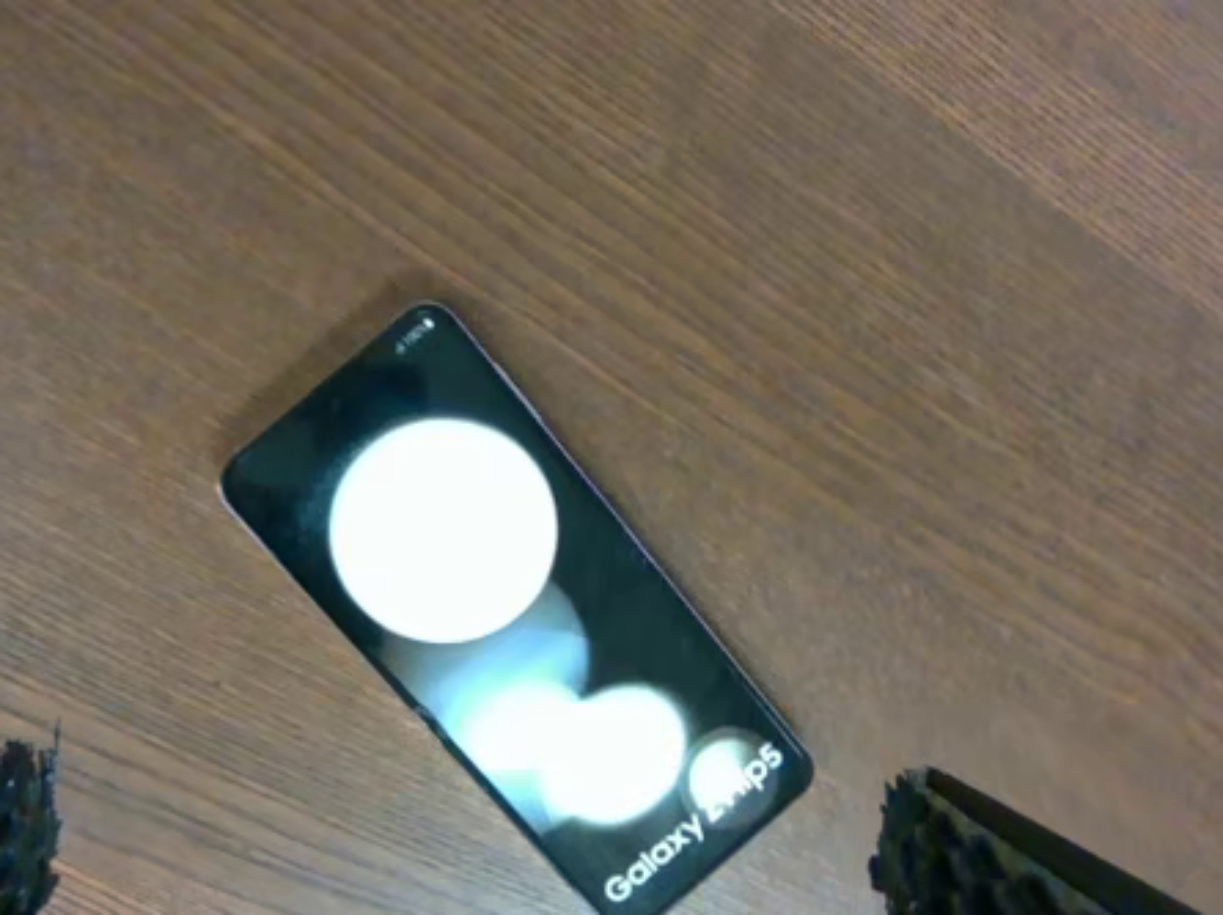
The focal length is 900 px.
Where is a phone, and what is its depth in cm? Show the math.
Pixel: (419, 504)
Endpoints: (320, 386), (723, 858)
Size in the image = sqrt((723 - 320)^2 + (858 - 386)^2) = 621 px
Real size: about 16.4 cm
Distance = focal length * real size / size in the image = 900 * 16.4 / 621 = 23.8 cm
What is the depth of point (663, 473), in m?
0.239
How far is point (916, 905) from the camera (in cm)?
9.4
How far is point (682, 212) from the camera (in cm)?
23.5
